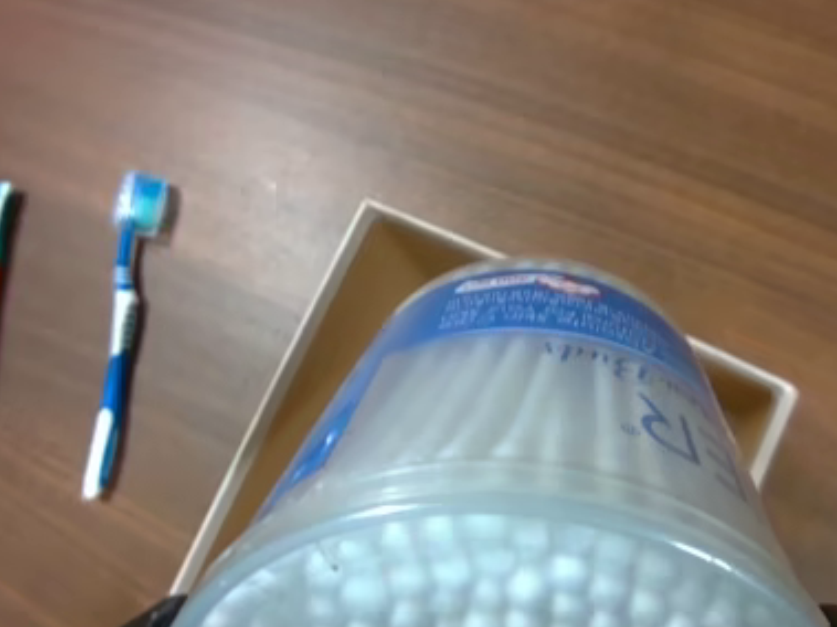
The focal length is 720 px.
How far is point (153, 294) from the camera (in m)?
0.41
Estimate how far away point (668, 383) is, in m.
0.10
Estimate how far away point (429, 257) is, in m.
0.31
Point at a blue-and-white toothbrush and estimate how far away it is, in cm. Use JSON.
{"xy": [142, 197], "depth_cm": 40.9}
